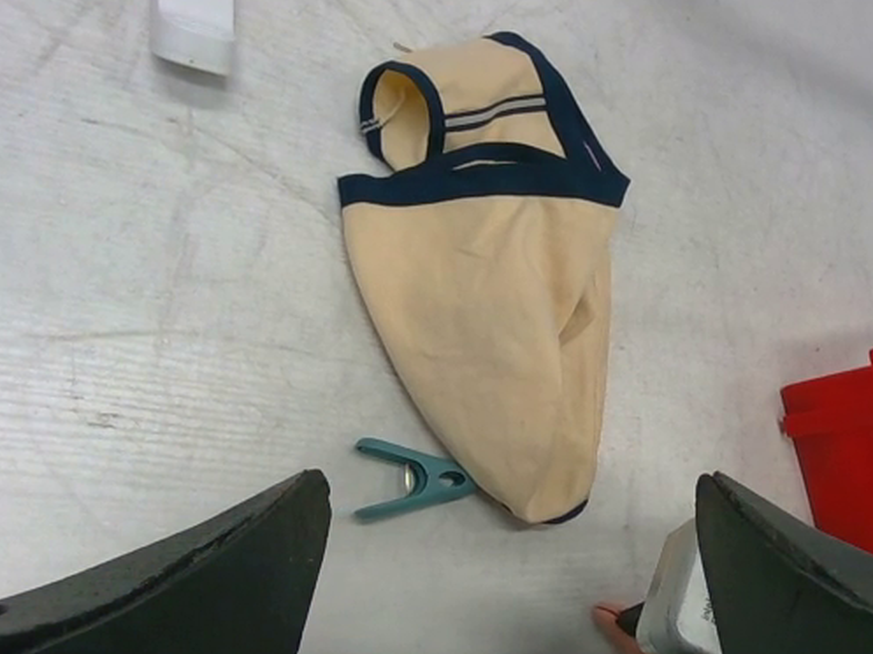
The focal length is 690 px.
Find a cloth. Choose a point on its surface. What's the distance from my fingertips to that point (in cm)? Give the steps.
Where the fingertips would meet: at (514, 486), depth: about 14.9 cm
Cloth: at (480, 259), depth: about 31.4 cm
Ahead = object depth - fingertip depth = 31.4 - 14.9 = 16.5 cm
Right of the fingertips: about -2.1 cm
Down from the fingertips: about -8.4 cm
Straight-line distance = sqrt(ahead^2 + right^2 + down^2) = sqrt(16.5^2 + (-2.1)^2 + (-8.4)^2) = 18.6 cm
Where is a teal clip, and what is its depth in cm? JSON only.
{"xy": [432, 479], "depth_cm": 30.7}
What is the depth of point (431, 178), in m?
0.324
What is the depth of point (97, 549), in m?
0.252
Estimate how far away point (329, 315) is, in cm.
31.0
